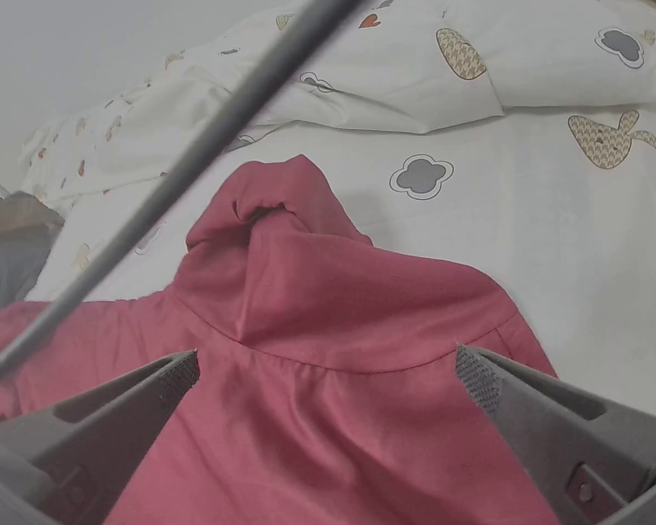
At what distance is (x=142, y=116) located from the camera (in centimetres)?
36.0

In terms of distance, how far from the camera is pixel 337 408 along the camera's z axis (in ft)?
0.46

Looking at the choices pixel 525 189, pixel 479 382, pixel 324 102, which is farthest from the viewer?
pixel 324 102

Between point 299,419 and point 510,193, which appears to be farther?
point 510,193

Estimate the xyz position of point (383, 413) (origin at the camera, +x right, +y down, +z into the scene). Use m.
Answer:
(0.026, 0.072, 0.130)

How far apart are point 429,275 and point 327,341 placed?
62mm

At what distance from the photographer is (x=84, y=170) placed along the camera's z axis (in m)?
0.57

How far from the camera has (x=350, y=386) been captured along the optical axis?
14.1cm

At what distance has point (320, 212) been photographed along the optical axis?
0.14 meters

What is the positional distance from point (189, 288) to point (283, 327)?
80 mm

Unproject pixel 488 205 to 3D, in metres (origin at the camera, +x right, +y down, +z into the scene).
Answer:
(0.105, -0.034, 0.169)

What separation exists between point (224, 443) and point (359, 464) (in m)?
0.07

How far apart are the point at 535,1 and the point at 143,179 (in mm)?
568

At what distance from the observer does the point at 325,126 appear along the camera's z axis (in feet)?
0.92

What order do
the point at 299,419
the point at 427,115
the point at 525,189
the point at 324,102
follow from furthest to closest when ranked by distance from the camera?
the point at 324,102 → the point at 427,115 → the point at 525,189 → the point at 299,419

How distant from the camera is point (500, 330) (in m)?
0.12

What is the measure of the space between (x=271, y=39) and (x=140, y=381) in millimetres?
561

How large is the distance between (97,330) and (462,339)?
1.006ft

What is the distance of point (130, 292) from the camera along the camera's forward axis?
0.842 feet

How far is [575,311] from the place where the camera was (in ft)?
0.39

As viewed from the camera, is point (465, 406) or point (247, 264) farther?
point (247, 264)

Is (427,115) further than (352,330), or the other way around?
(427,115)

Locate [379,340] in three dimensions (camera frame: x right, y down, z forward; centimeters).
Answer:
(2.5, 3.9, 14.0)
